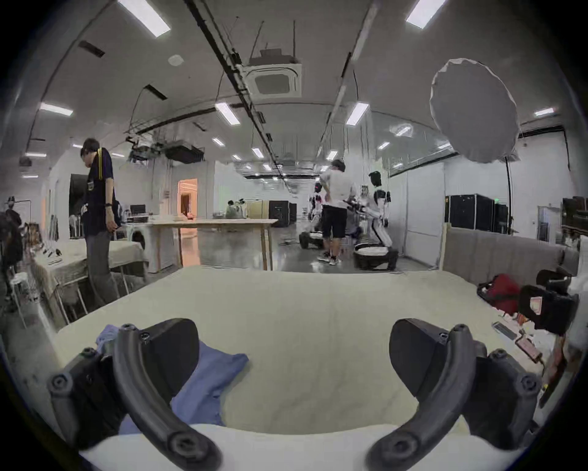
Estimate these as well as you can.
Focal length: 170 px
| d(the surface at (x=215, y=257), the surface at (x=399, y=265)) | 3.5 meters |
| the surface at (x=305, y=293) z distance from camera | 0.8 meters |
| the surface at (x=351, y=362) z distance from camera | 0.4 meters |
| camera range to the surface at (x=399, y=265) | 2.7 meters |
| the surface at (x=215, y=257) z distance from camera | 3.4 meters |
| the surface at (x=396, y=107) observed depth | 4.5 meters |
